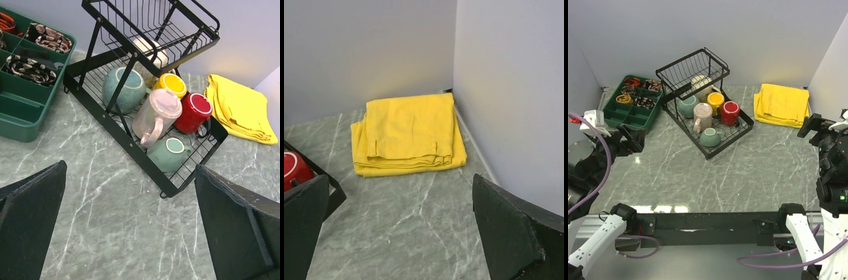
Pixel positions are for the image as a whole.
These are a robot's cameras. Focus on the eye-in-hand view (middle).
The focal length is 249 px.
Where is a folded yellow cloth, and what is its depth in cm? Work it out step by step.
Location: (406, 133)
Edges: (351, 141), (459, 130)
Span in pixels = √((459 - 351)² + (141 - 130)²) = 109 px
True span ≈ 28.8 cm
Distance from the camera = focal length × true span / span in pixels = 249 × 28.8 / 109 = 65.8 cm
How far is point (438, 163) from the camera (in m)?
0.59
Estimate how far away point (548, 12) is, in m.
0.32
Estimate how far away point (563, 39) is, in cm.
30.6
